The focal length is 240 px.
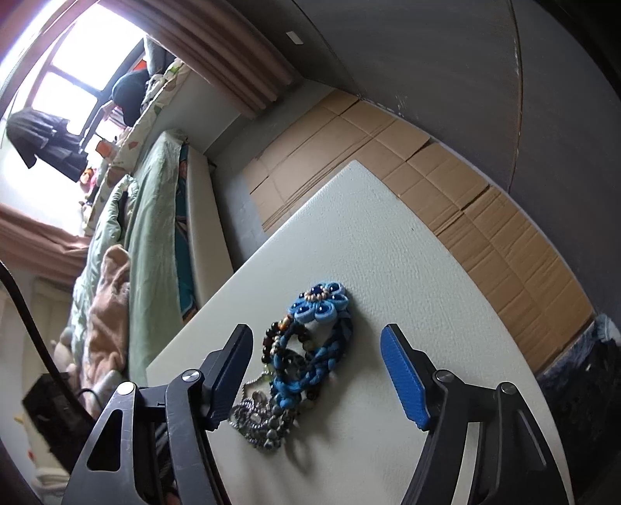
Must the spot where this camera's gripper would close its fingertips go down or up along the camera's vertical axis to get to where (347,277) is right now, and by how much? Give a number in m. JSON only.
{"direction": "up", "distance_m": 0.030}

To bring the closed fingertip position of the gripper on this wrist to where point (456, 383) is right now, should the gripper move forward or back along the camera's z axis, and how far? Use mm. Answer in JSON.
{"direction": "back", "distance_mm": 66}

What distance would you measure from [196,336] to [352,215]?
0.214m

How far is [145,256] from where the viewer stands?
0.488m

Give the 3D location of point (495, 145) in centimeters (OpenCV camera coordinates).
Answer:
(41.9, -28.1, 37.9)

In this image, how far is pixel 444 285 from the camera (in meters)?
0.124

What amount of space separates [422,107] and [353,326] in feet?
2.323

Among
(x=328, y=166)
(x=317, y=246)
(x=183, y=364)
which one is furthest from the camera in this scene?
(x=328, y=166)

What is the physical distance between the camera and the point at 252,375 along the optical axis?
186 mm

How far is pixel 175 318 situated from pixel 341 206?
0.448 m

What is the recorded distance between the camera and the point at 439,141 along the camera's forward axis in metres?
0.609

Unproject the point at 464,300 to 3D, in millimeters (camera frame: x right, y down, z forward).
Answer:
(84, 19, 115)

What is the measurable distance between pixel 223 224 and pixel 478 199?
1064 mm

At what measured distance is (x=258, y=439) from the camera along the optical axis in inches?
6.21

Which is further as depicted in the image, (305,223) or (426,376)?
(305,223)

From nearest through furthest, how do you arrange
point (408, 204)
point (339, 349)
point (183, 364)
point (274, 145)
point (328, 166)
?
point (339, 349)
point (183, 364)
point (408, 204)
point (328, 166)
point (274, 145)

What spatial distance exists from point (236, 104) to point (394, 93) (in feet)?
3.105

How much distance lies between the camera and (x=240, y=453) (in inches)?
6.63

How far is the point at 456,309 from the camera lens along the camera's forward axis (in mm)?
116

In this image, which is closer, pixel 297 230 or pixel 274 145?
pixel 297 230

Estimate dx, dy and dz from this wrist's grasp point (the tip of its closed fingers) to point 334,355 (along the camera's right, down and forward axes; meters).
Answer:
(0.012, 0.018, 0.013)

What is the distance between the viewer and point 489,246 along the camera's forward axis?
1.533 feet

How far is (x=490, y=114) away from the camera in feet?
1.045

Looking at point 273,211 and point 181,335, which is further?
point 273,211

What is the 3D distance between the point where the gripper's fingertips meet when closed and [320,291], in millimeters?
31

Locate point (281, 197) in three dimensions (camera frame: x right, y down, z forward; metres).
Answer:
(-0.132, -0.279, 0.923)

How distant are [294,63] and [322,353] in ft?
5.219
